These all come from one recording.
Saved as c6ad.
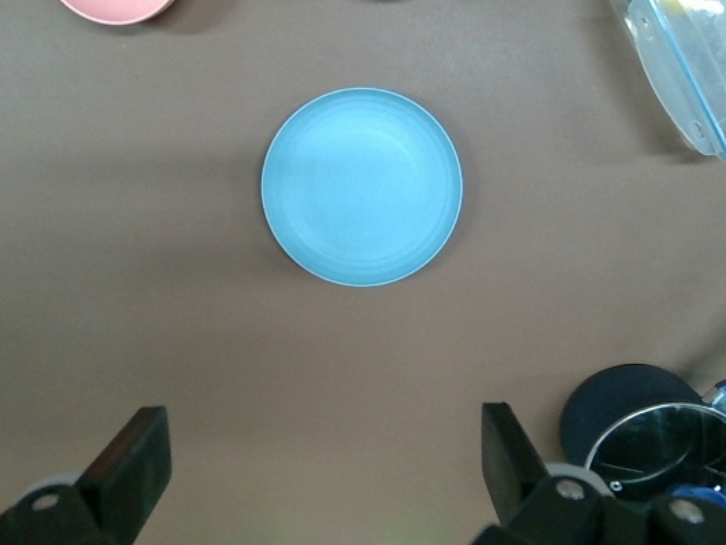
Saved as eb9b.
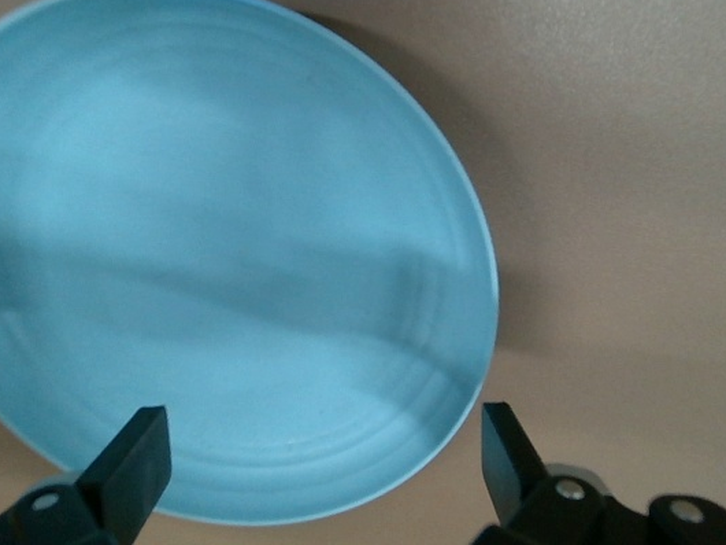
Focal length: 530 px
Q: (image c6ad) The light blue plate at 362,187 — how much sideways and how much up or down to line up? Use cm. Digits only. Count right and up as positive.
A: (1.4, 4.6)
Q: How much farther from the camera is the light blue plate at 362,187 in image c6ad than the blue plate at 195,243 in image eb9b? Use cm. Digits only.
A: 35.2
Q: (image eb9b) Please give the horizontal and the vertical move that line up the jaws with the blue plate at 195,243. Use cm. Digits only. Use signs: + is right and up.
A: (-4.9, 4.7)
